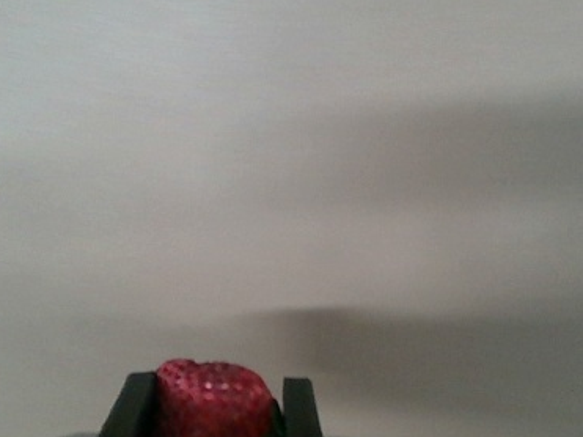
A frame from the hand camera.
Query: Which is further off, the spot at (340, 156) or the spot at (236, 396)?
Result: The spot at (340, 156).
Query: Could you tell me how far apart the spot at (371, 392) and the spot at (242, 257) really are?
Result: They're about 6.5 centimetres apart.
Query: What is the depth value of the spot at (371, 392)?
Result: 21.6 centimetres, roughly.
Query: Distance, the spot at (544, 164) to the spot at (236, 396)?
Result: approx 11.7 centimetres
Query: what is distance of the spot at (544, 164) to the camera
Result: Around 18.9 centimetres.
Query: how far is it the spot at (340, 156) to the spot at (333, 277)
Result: I get 4.1 centimetres.
